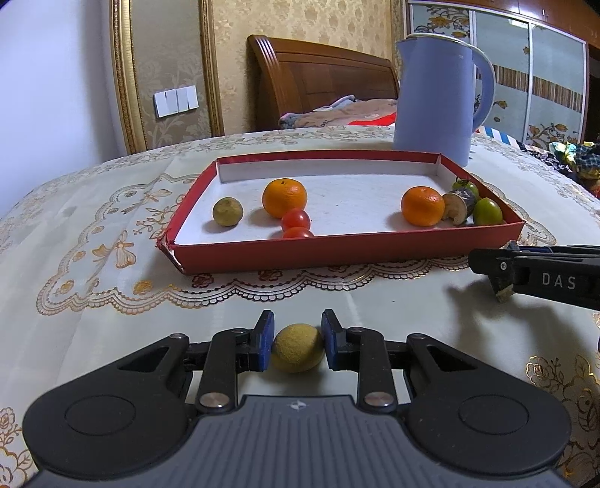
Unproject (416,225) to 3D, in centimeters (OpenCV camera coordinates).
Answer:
(11.4, -2.3, 25.2)

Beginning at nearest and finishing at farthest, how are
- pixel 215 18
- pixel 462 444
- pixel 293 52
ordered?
pixel 462 444, pixel 215 18, pixel 293 52

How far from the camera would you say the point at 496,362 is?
131mm

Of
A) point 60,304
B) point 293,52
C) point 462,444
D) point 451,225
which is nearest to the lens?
point 462,444

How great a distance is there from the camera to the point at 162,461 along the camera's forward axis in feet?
0.12

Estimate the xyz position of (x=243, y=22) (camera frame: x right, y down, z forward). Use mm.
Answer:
(-234, -998, 917)

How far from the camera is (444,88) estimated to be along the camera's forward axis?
0.35 metres

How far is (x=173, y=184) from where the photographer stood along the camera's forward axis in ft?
1.22

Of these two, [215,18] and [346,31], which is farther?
[346,31]

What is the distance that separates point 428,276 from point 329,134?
45.6cm

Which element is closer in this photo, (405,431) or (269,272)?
(405,431)

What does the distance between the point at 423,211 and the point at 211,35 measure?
1.03 meters

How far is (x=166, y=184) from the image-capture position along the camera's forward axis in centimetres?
36.6

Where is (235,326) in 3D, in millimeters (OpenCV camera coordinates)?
(-39, 48, 171)

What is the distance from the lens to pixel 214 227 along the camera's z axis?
0.26m

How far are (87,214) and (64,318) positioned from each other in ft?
0.70

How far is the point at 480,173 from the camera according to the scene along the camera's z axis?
389 mm

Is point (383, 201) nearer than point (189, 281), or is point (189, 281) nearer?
point (189, 281)

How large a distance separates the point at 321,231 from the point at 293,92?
3.817 feet

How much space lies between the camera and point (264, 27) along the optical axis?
1013mm

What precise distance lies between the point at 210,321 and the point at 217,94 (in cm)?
102.4

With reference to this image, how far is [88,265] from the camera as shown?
8.89 inches

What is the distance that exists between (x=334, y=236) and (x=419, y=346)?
0.371ft
